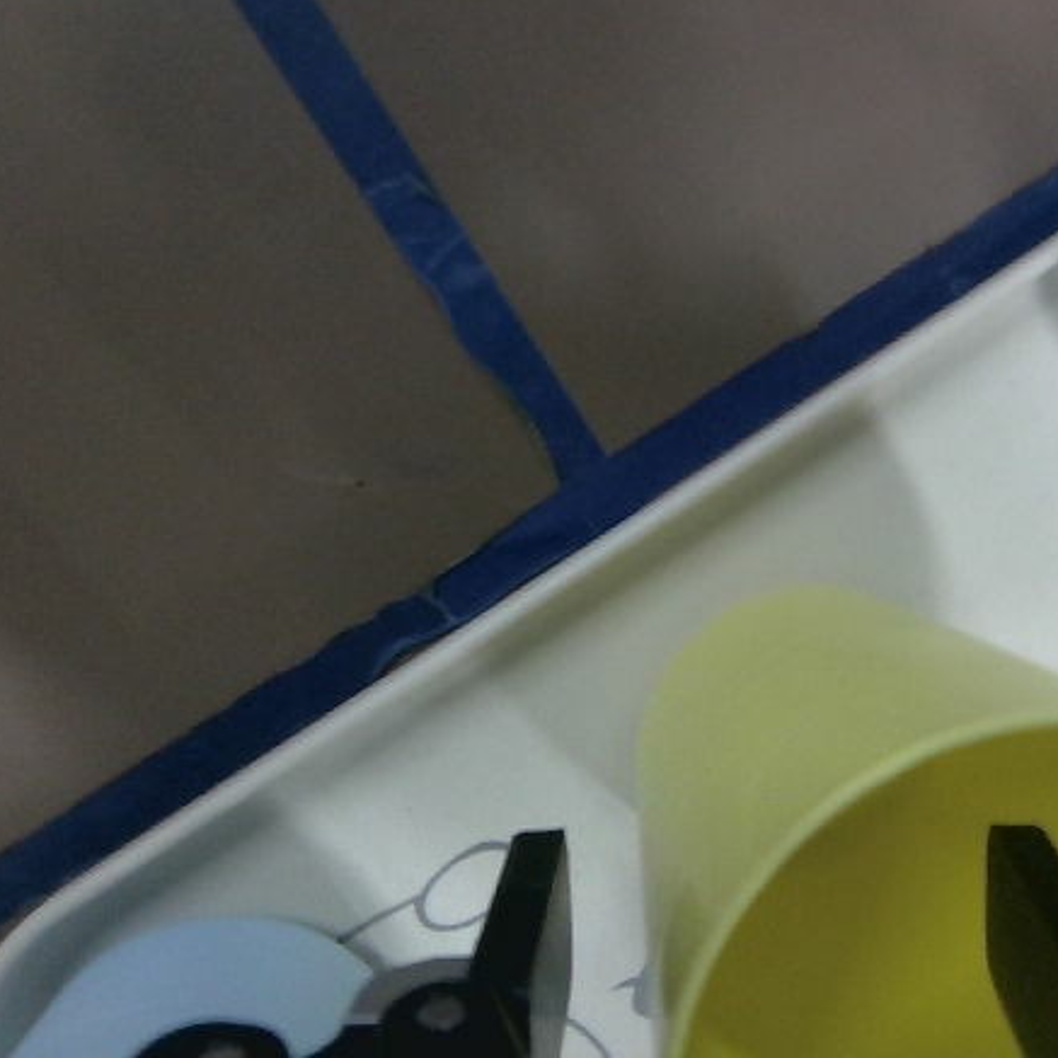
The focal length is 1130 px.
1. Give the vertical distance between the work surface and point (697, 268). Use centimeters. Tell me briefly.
It's 0.0 cm up.
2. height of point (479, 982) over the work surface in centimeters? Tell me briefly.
It's 9.1 cm up.
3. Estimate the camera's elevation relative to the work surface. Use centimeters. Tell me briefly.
The camera is at 19.2 cm.
